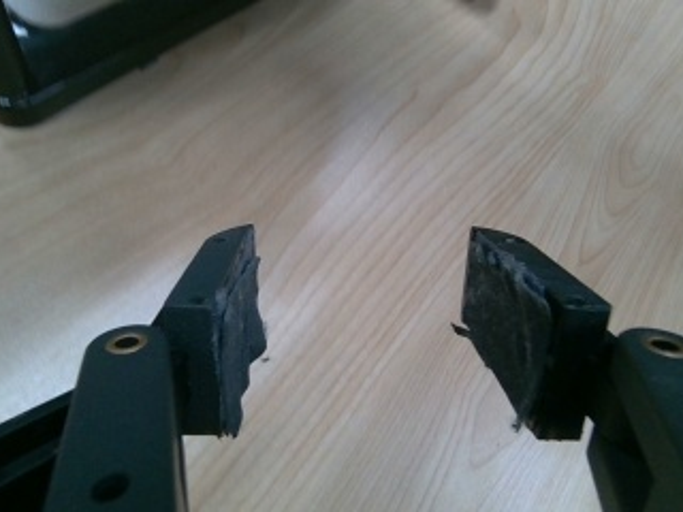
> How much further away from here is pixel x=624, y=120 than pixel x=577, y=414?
241 mm
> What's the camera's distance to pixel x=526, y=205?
256 mm
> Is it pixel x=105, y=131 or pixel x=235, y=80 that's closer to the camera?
pixel x=105, y=131
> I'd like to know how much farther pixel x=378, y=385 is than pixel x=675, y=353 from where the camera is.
115 mm
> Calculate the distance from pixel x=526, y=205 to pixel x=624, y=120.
130 mm
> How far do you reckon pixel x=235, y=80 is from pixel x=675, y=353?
216 mm
